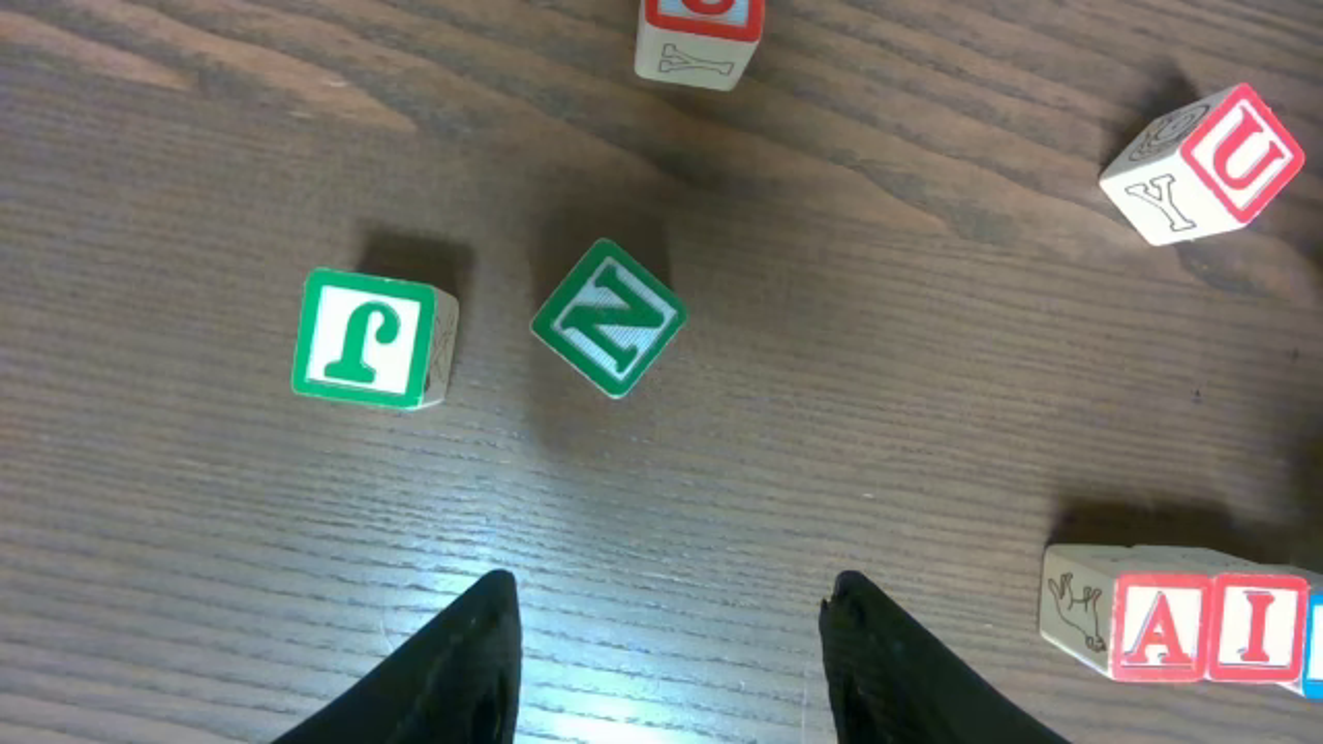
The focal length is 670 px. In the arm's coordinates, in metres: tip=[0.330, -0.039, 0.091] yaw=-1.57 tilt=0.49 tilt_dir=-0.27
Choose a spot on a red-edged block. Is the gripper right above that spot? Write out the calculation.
Red-edged block: pixel (1262, 600)
Spot straight below the gripper: (614, 494)
Offset right in the picture: about 0.180 m
Offset up in the picture: about -0.027 m
Picture right, in the arm's axes = (cos(yaw), sin(yaw)) = (cos(-1.57), sin(-1.57)) = (0.001, -1.000)
Picture up, in the arm's axes = (-sin(yaw), cos(yaw)) = (1.000, 0.001)
Move = offset right * picture right + offset up * picture up = 0.180 * (0.001, -1.000) + (-0.027) * (1.000, 0.001) = (-0.027, -0.180) m
Goal = tip + move = (0.330, -0.039) + (-0.027, -0.180) = (0.303, -0.219) m
Length of the move = sqrt((-0.027)^2 + (-0.180)^2) = 0.182 m
Lined up (within 0.02 m)? 0.182 >= 0.02, so no
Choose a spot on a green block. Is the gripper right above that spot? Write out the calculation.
Green block: pixel (608, 321)
Spot straight below the gripper: (614, 494)
Offset right in the picture: about -0.004 m
Offset up in the picture: about 0.048 m
Picture right, in the arm's axes = (cos(yaw), sin(yaw)) = (cos(-1.57), sin(-1.57)) = (0.001, -1.000)
Picture up, in the arm's axes = (-sin(yaw), cos(yaw)) = (1.000, 0.001)
Move = offset right * picture right + offset up * picture up = -0.004 * (0.001, -1.000) + 0.048 * (1.000, 0.001) = (0.048, 0.004) m
Goal = tip + move = (0.330, -0.039) + (0.048, 0.004) = (0.378, -0.035) m
Length of the move = sqrt(0.048^2 + 0.004^2) = 0.048 m
Lined up (within 0.02 m)? 0.048 >= 0.02, so no
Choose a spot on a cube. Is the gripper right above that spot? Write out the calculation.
Cube: pixel (699, 34)
Spot straight below the gripper: (614, 494)
Offset right in the picture: about 0.017 m
Offset up in the picture: about 0.119 m
Picture right, in the arm's axes = (cos(yaw), sin(yaw)) = (cos(-1.57), sin(-1.57)) = (0.001, -1.000)
Picture up, in the arm's axes = (-sin(yaw), cos(yaw)) = (1.000, 0.001)
Move = offset right * picture right + offset up * picture up = 0.017 * (0.001, -1.000) + 0.119 * (1.000, 0.001) = (0.119, -0.017) m
Goal = tip + move = (0.330, -0.039) + (0.119, -0.017) = (0.449, -0.056) m
Length of the move = sqrt(0.119^2 + (-0.017)^2) = 0.120 m
Lined up (within 0.02 m)? 0.120 >= 0.02, so no
